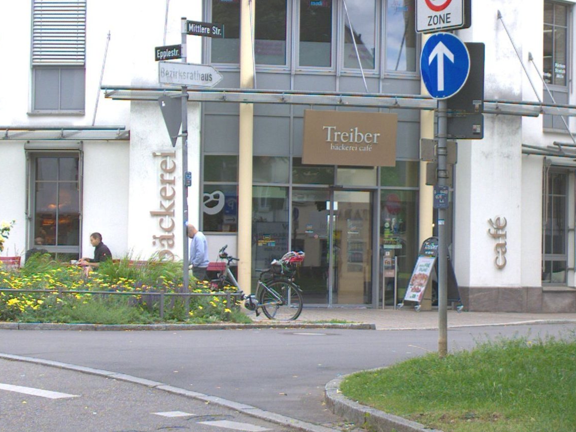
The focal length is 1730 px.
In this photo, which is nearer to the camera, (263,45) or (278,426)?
(278,426)

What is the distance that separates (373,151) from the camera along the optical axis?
106 ft

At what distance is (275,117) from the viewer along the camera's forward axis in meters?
32.7

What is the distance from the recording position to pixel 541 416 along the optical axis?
1092 cm

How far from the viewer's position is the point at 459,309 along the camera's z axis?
1320 inches

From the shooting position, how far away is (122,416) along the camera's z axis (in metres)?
12.9

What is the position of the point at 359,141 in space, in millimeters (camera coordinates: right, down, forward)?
(1334, -1381, 32377)

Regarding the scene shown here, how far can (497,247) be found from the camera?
3366 centimetres

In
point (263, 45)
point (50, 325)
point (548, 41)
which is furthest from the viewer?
point (548, 41)

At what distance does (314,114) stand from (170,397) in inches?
748

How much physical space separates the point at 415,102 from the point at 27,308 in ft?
35.3

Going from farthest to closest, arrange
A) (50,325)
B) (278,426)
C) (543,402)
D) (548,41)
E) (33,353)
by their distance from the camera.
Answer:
(548,41)
(50,325)
(33,353)
(278,426)
(543,402)

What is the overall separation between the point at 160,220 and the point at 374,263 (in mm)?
5168

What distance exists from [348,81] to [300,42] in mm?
5192

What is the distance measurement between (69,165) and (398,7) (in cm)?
768

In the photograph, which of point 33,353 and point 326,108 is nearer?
point 33,353

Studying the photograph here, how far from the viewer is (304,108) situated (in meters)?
32.7

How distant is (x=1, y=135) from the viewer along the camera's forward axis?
31.4 metres

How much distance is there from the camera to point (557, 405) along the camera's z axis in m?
11.4

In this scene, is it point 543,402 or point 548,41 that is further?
point 548,41

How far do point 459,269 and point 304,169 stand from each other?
3498mm

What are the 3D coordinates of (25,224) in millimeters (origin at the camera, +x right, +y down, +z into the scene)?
(-4046, 126, 26627)

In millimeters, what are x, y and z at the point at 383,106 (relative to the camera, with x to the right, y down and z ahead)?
(1728, -1961, 31214)
